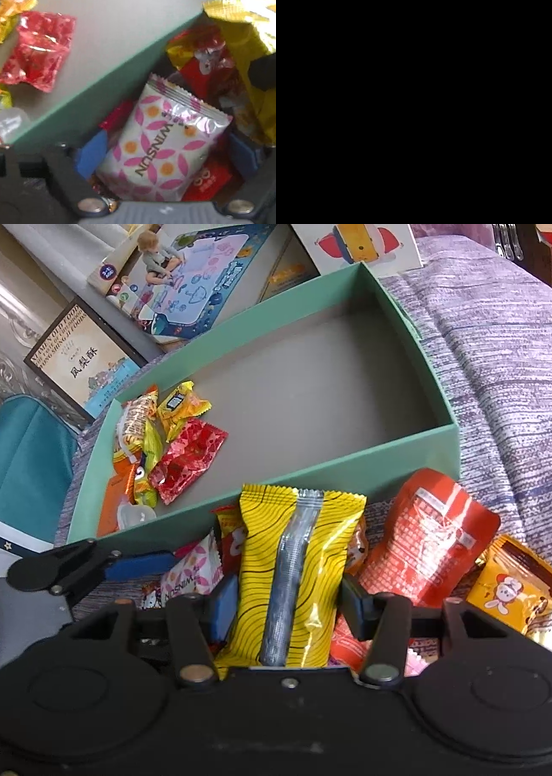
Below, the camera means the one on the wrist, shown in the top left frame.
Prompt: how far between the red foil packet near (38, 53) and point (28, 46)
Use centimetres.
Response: Just about 1.1 centimetres.

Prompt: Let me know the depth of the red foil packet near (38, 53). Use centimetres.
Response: The depth is 19.4 centimetres.

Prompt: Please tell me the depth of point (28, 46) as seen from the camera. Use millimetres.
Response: Maybe 192 millimetres.

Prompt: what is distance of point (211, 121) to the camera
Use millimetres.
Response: That's 145 millimetres.

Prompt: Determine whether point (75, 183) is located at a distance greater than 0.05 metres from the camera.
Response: Yes.

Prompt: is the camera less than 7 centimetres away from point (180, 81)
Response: No.

